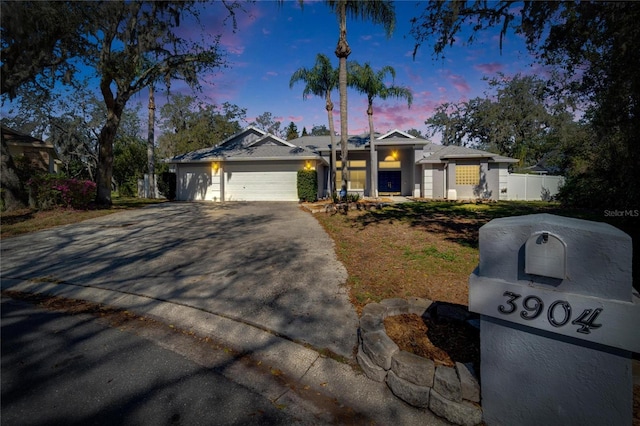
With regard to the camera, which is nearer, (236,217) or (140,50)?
(236,217)

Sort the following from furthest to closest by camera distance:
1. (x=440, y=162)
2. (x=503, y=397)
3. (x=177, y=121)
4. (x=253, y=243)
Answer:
(x=177, y=121) → (x=440, y=162) → (x=253, y=243) → (x=503, y=397)

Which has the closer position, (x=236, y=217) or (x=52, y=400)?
(x=52, y=400)

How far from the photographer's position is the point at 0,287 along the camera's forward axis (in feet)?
16.7

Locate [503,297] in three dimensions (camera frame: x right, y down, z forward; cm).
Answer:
(127, 58, 208)

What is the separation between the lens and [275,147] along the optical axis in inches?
781

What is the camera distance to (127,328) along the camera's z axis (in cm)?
364

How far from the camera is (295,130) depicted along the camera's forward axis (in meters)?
53.8

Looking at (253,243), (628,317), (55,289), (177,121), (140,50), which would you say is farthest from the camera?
(177,121)

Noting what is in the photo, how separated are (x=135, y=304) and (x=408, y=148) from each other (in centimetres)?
2075

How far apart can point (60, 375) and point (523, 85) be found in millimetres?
41201

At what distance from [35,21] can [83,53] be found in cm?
258

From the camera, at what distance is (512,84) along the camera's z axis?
32969 millimetres

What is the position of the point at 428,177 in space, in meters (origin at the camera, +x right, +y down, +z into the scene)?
(7.41, -2.42, 20.55)

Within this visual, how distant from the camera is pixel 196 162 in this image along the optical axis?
18.9 m

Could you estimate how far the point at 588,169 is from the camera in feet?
32.0

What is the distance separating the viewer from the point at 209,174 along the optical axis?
19.2 metres

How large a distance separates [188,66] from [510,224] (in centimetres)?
1761

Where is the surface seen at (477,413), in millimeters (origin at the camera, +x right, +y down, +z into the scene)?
(1148, 1461, 2193)

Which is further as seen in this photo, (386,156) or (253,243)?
(386,156)

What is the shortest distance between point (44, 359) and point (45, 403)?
0.79 meters

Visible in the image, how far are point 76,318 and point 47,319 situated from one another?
13.7 inches

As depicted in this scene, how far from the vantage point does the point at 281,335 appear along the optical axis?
3375 millimetres
